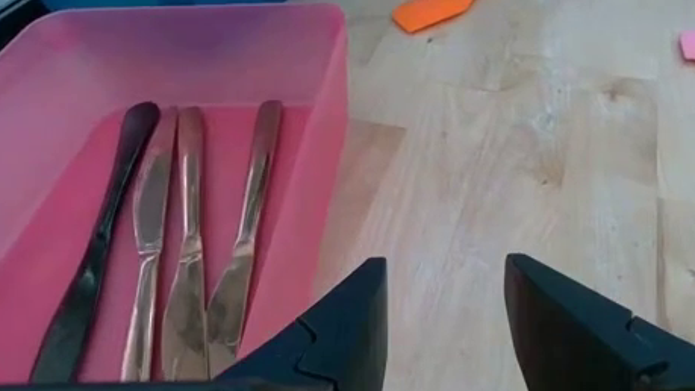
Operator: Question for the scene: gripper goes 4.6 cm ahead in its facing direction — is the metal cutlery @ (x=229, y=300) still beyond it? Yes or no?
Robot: Yes.
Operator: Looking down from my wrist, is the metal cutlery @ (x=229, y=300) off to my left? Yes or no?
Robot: Yes.
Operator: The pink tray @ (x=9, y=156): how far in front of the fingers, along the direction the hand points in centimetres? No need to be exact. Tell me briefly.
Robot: Looks like 16 cm.
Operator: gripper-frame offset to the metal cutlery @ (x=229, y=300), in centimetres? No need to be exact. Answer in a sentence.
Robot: Move the gripper 9 cm left, 7 cm down and 10 cm forward.
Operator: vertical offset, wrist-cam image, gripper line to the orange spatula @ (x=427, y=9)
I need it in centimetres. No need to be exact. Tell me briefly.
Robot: Estimate: 6 cm up.
